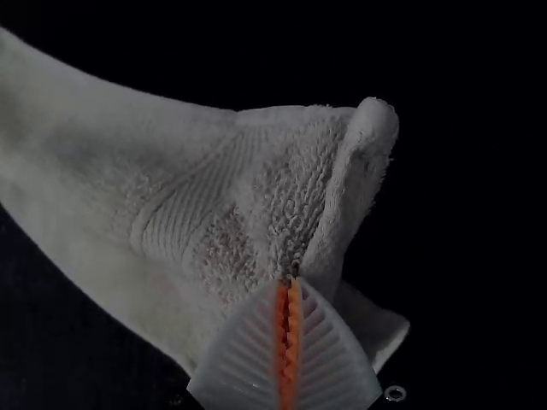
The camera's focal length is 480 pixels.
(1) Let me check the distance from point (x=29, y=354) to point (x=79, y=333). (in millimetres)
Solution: 66 millimetres
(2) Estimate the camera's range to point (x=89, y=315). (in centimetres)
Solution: 27.4 centimetres
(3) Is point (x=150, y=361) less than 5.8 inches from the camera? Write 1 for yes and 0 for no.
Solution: 0
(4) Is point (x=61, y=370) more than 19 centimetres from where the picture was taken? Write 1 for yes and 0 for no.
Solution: 1
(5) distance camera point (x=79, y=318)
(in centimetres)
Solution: 27.7 centimetres
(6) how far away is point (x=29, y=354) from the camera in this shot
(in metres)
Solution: 0.292 metres
